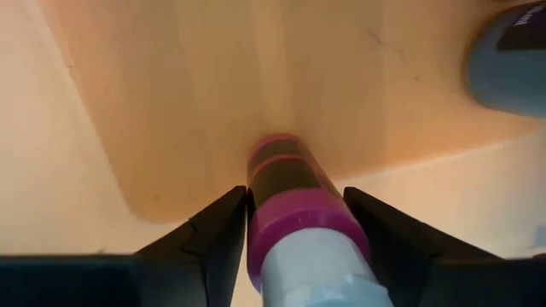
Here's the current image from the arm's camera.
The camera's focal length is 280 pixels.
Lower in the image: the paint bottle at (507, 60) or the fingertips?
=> In the image, the fingertips appear lower than the paint bottle at (507, 60).
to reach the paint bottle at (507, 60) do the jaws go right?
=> Yes
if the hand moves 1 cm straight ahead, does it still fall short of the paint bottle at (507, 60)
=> Yes
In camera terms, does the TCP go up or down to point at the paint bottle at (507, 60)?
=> It's up.
